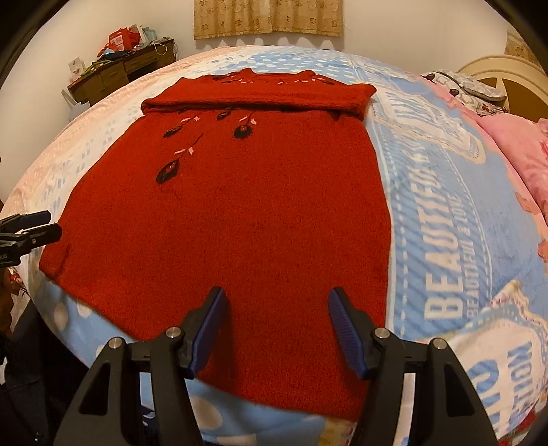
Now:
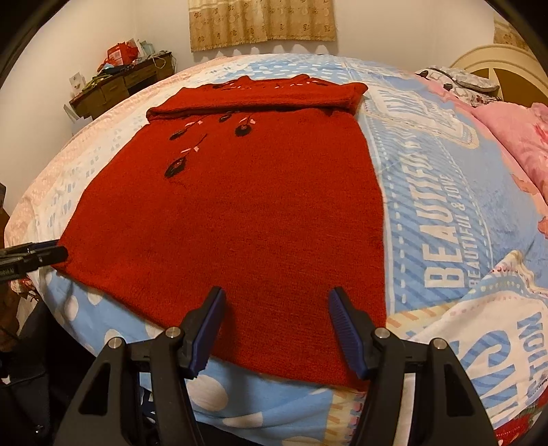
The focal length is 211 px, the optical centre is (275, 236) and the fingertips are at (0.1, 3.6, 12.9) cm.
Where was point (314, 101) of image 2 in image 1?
[320, 102]
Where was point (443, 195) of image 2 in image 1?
[450, 218]
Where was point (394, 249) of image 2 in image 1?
[398, 279]
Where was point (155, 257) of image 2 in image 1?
[146, 275]
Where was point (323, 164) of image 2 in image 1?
[328, 176]
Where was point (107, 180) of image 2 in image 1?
[97, 178]
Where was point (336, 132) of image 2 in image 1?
[343, 139]
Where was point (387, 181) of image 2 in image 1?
[395, 201]
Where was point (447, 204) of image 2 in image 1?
[453, 229]
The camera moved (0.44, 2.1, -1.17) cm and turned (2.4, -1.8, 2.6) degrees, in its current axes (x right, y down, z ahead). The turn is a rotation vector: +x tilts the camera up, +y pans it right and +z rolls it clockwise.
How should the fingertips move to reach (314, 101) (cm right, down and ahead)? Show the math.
Match in image 1: (320, 102)
Lens distortion: too large to triangulate
Estimated depth ≈ 24.2 cm
Right of the camera ≈ 5.3 cm
Down from the camera ≈ -18.5 cm
From the fingertips = (right, down, depth) − fingertips = (5.3, -18.5, 24.2) − (0.1, 3.6, 12.9) = (5.2, -22.1, 11.3) cm
Is that point where the fingertips would close? no
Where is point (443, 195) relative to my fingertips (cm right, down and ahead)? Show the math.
Match in image 1: (450, 218)
Lens distortion: too large to triangulate
Estimated depth ≈ 15.8 cm
Right of the camera ≈ 16.8 cm
Down from the camera ≈ -4.1 cm
From the fingertips = (right, down, depth) − fingertips = (16.8, -4.1, 15.8) − (0.1, 3.6, 12.9) = (16.7, -7.7, 2.9) cm
Is that point where the fingertips would close? no
